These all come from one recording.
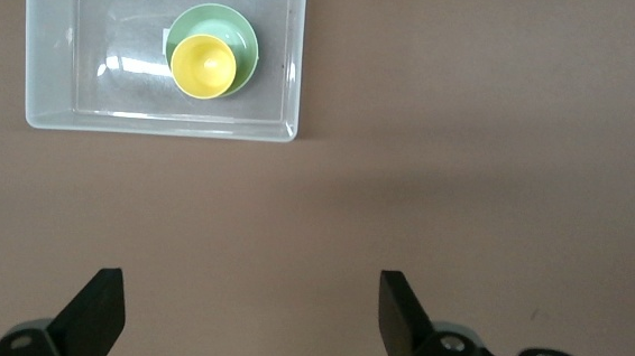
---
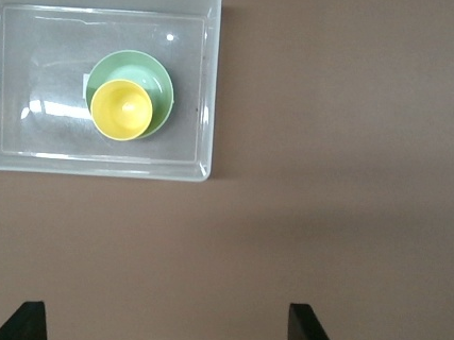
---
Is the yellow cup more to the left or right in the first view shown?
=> Left.
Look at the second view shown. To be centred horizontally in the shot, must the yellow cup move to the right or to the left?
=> Right.
